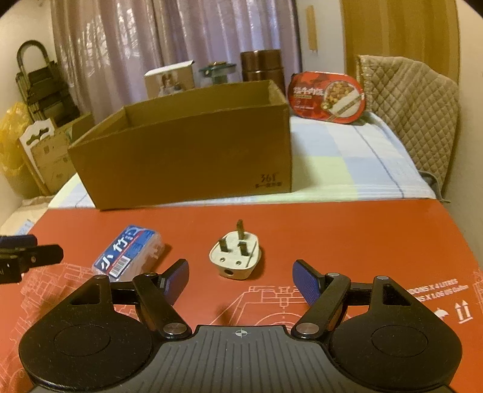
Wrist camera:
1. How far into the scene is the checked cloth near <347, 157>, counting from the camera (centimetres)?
Looks like 38 cm.
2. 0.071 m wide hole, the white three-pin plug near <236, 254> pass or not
Yep.
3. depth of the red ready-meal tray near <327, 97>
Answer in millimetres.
Estimated at 489 mm.
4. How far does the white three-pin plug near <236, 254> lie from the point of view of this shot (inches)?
It's about 9 in away.
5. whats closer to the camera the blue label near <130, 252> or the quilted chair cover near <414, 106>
The blue label, it seems.
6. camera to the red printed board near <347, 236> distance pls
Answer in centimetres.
24 cm, roughly.
